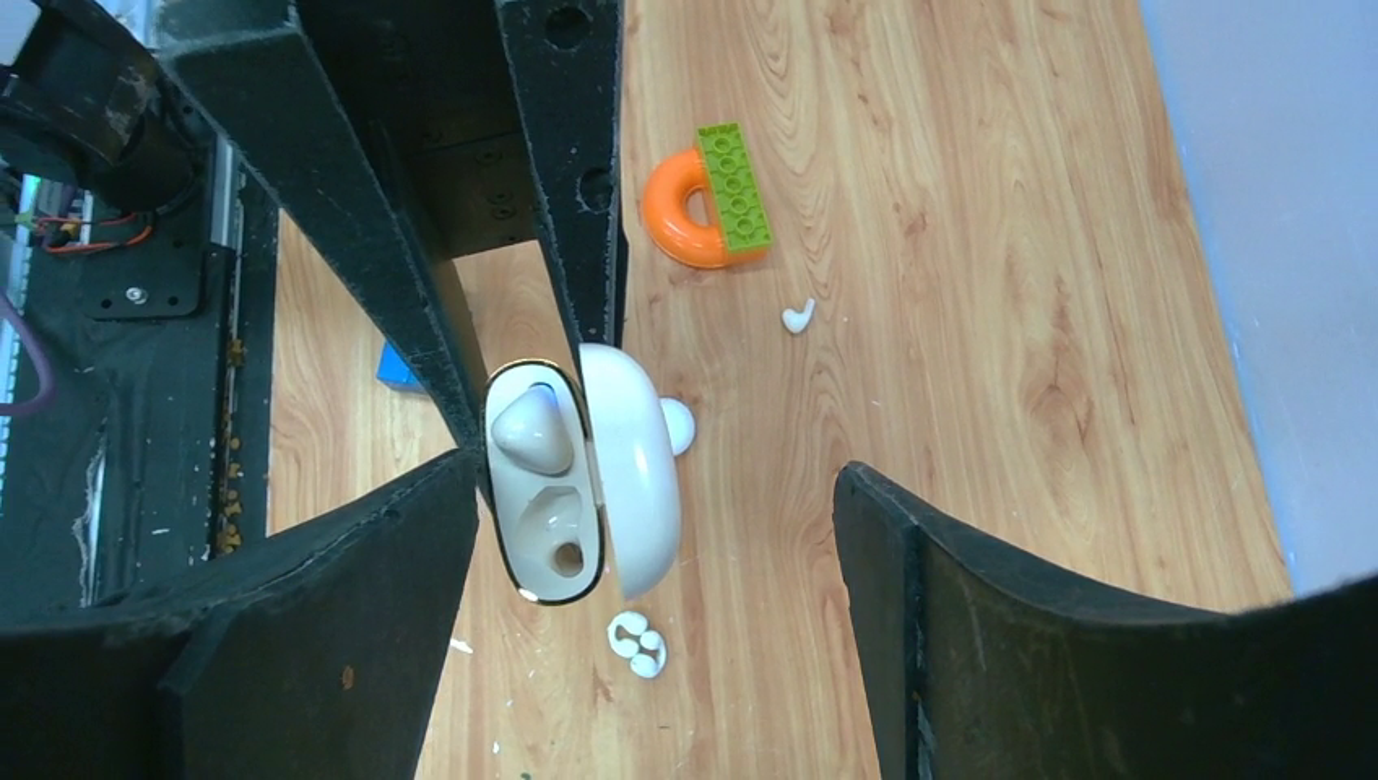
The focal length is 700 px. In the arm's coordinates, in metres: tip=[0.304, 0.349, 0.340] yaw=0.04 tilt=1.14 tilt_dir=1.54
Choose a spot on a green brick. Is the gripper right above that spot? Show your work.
Green brick: at (733, 195)
Going straight down, the gripper lands at: (654, 470)
Gap right in the image ≈ 0.084 m
Gap up in the image ≈ 0.234 m
Image right, in the arm's axes = (cos(yaw), sin(yaw)) = (cos(0.04), sin(0.04)) = (0.999, 0.040)
Image up, in the arm's axes = (-sin(yaw), cos(yaw)) = (-0.040, 0.999)
Move = gap right × image right + gap up × image up = 0.084 × (0.999, 0.040) + 0.234 × (-0.040, 0.999) = (0.075, 0.237) m
Target = tip + move = (0.304, 0.349) + (0.075, 0.237) = (0.379, 0.586) m
Distance to move = √(0.075² + 0.237²) = 0.249 m
Lined up (within 0.02 m)? 0.249 ≥ 0.02, so no
